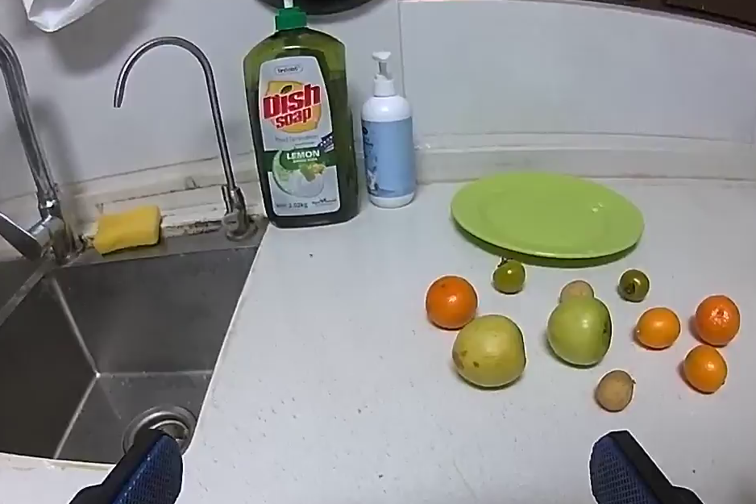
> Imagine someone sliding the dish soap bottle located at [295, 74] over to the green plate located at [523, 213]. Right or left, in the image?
right
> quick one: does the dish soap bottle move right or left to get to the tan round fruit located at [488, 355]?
right
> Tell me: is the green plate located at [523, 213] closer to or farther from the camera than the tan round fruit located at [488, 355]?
farther
